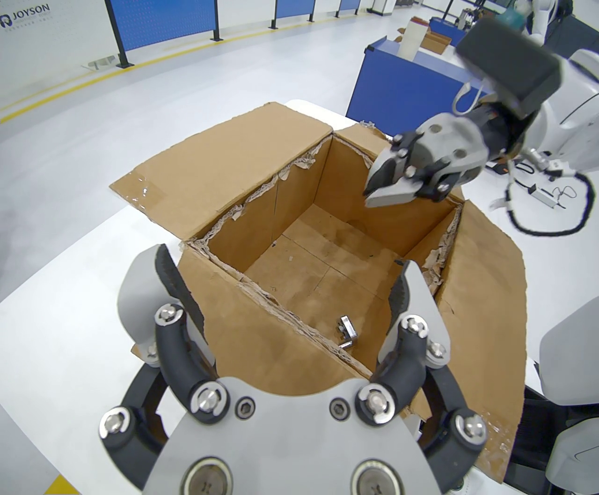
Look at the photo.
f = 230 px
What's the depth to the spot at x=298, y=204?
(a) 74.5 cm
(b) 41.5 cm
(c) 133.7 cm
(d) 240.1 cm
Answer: b
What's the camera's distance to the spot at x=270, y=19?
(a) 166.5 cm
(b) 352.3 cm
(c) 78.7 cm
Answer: b
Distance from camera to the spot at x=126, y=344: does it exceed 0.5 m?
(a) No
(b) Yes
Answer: a
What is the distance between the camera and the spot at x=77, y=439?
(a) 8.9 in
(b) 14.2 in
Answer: a
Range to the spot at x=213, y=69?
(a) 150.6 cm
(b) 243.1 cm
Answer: b
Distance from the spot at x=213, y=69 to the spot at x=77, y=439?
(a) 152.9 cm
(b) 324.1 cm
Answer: b
